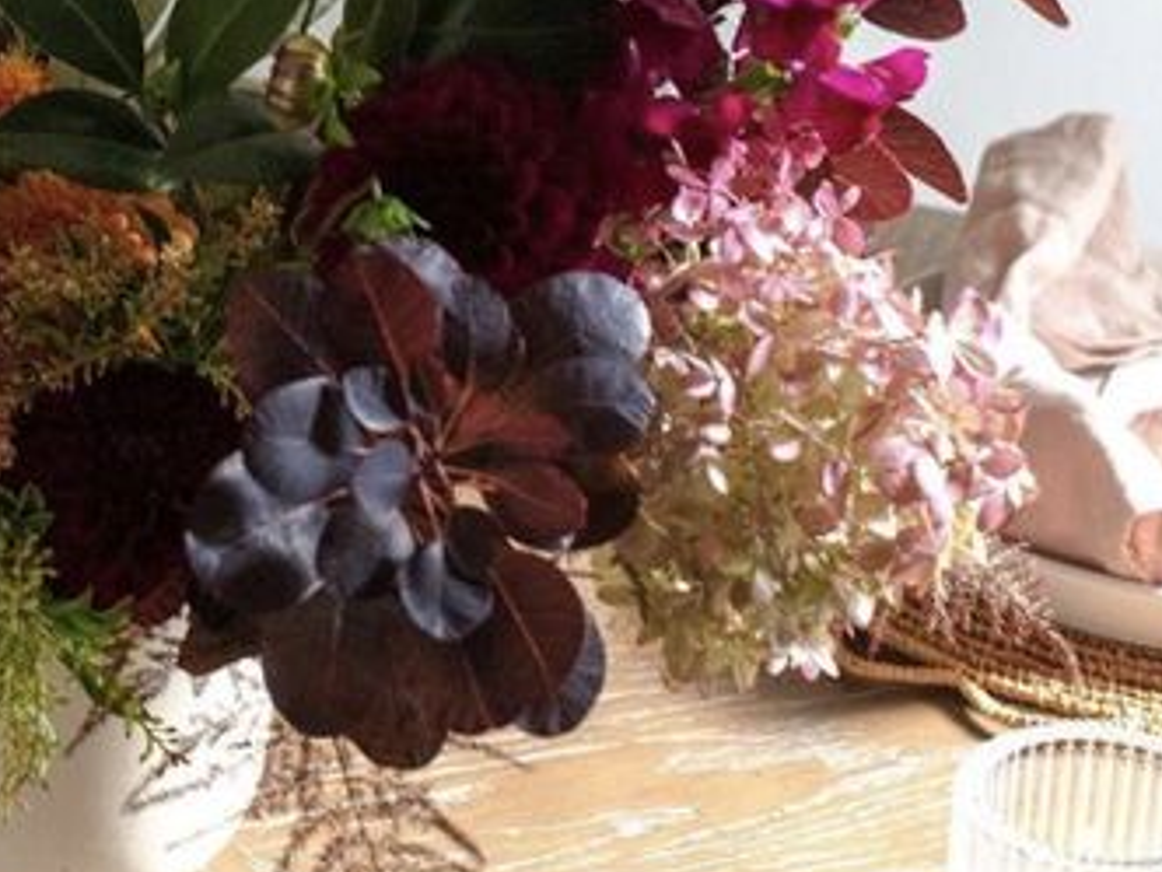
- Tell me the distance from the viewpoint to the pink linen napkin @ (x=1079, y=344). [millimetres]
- 1826 millimetres
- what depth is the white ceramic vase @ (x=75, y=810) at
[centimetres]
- 151.6 centimetres
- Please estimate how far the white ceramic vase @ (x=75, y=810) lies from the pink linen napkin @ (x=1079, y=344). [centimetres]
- 47.0 centimetres
